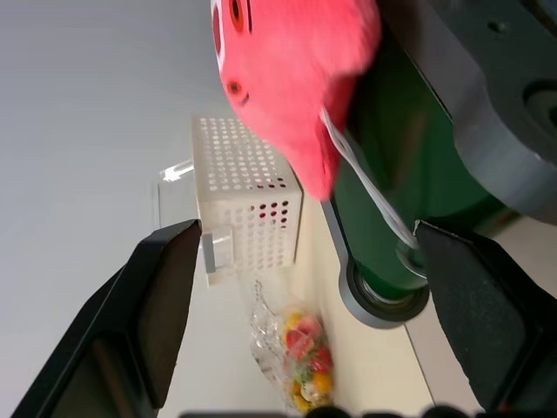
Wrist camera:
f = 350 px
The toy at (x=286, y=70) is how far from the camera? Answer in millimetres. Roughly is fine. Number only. 112
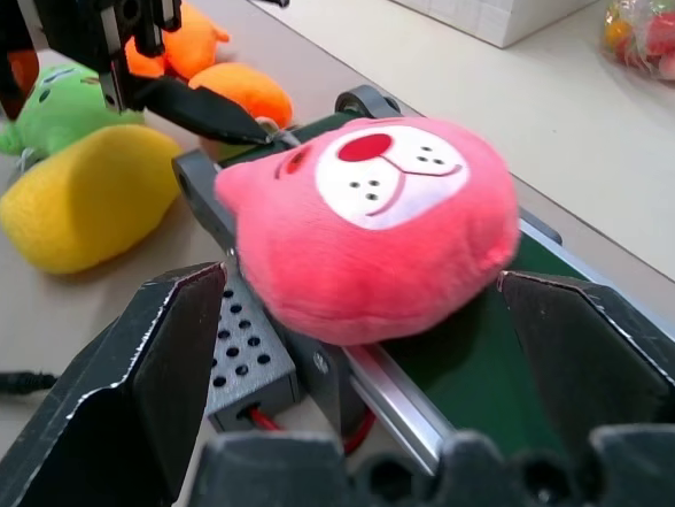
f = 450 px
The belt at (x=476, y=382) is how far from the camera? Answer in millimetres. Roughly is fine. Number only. 154
